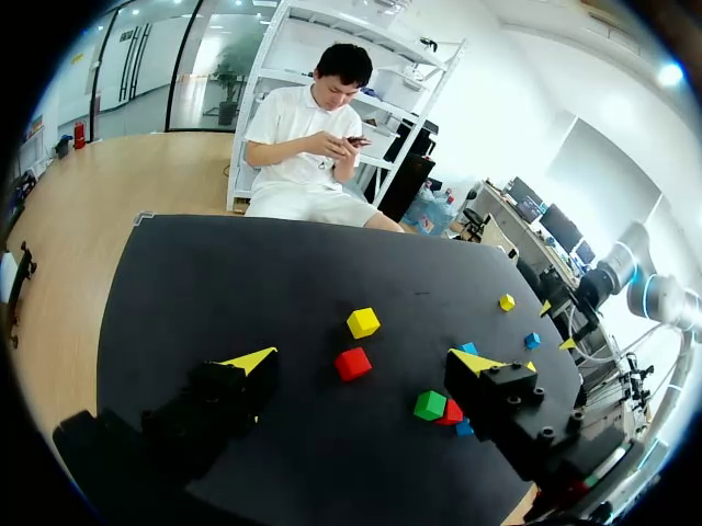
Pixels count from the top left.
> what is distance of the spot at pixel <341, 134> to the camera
approximately 35.5 inches
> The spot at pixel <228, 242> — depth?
approximately 12.9 inches
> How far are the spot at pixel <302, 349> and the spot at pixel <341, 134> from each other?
approximately 36.9 inches
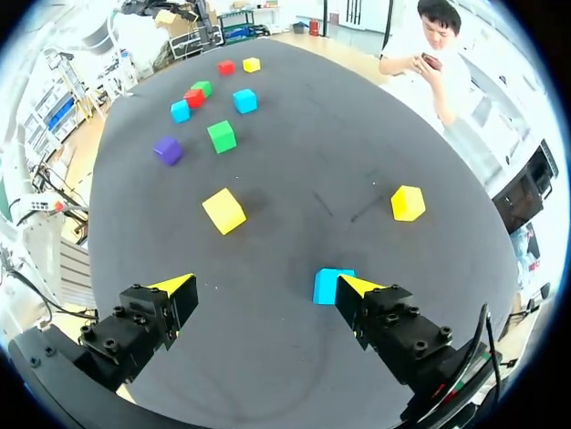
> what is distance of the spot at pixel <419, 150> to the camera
approximately 10.3 inches
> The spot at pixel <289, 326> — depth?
approximately 6.2 inches
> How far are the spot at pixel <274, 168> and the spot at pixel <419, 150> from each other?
approximately 10.0 inches
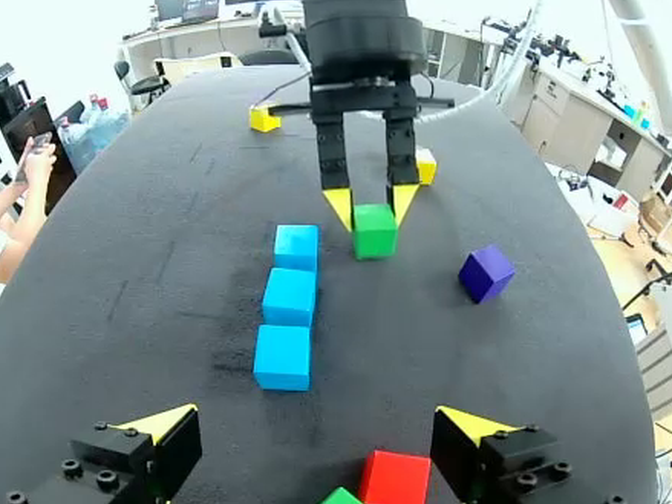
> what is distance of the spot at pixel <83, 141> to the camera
approximately 54.5 inches
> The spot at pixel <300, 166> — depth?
approximately 13.7 inches
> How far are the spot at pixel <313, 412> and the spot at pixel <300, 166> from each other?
approximately 10.2 inches
